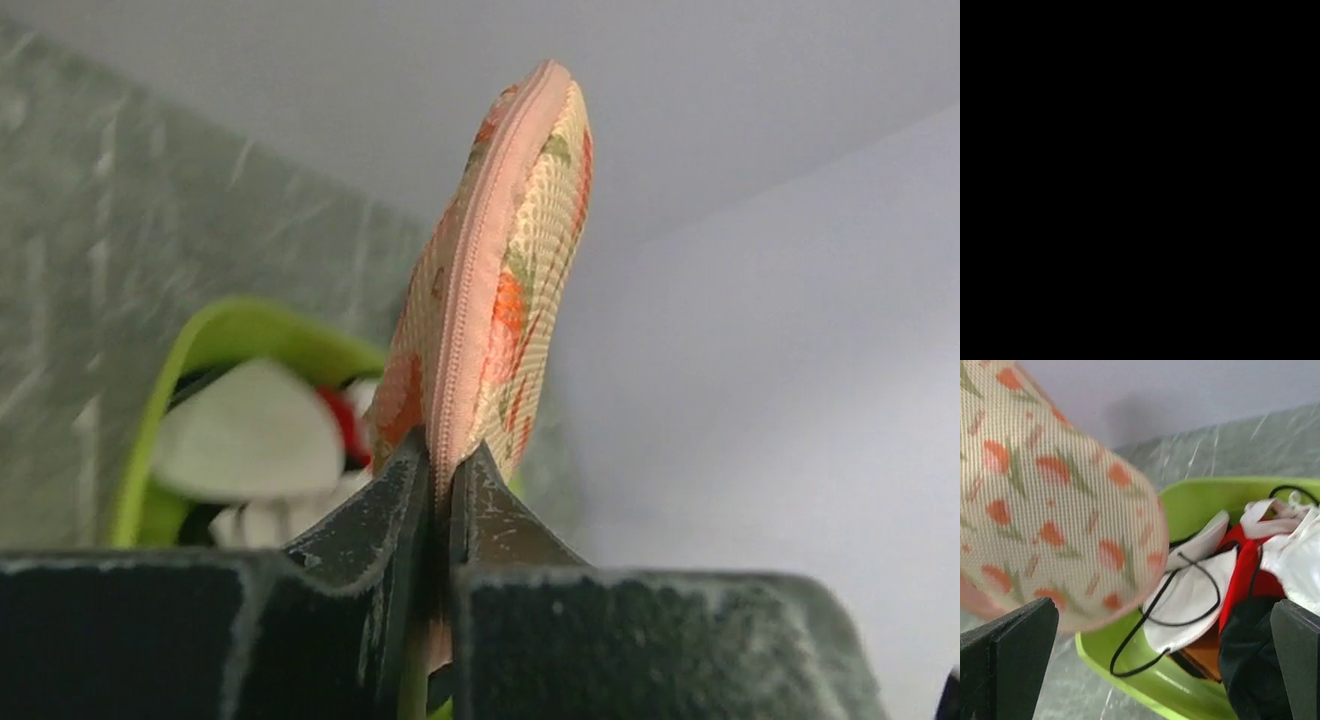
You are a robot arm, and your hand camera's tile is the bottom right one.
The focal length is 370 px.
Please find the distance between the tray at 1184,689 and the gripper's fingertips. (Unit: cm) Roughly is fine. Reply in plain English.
The separation between the fingertips and the tray at 1184,689 measures 30 centimeters.
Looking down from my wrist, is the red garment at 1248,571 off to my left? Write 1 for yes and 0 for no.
0
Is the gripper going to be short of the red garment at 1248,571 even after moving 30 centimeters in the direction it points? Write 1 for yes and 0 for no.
0
